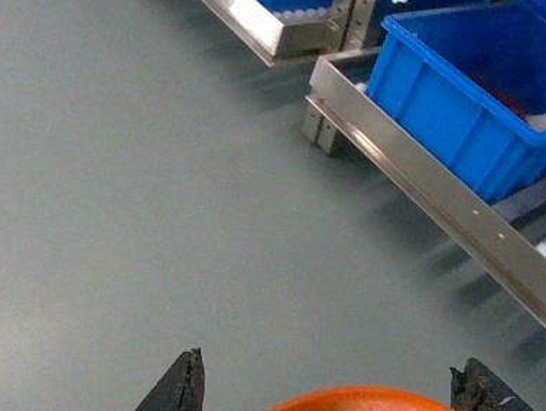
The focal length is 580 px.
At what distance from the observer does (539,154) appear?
0.951 m

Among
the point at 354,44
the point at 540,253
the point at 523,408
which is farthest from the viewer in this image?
the point at 354,44

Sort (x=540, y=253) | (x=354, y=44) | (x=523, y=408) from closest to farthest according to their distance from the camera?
1. (x=523, y=408)
2. (x=540, y=253)
3. (x=354, y=44)

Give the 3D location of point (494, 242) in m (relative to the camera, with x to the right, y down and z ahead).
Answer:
(0.377, 0.063, 0.983)

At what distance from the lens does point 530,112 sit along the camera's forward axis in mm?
1365

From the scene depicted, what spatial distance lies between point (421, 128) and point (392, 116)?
6.8cm

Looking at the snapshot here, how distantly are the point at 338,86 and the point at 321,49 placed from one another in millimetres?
235

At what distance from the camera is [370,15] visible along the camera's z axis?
1217 millimetres

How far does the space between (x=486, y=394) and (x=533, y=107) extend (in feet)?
4.673

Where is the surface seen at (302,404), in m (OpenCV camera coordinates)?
(0.004, 0.024, 0.069)

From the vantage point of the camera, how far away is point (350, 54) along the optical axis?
1227 mm

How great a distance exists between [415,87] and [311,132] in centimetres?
52.9

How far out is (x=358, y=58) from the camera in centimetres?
123.3

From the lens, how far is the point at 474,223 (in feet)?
3.300

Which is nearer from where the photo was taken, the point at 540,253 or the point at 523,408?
the point at 523,408

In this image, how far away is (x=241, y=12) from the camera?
133.5 centimetres

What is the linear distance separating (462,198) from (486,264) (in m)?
0.121

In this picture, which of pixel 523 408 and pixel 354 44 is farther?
pixel 354 44

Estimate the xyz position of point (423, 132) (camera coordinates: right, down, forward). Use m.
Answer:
(0.275, -0.133, 1.057)

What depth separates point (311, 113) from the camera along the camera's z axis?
1.497 meters

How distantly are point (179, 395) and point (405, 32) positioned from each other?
101.0 centimetres

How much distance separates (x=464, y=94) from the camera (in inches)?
37.76
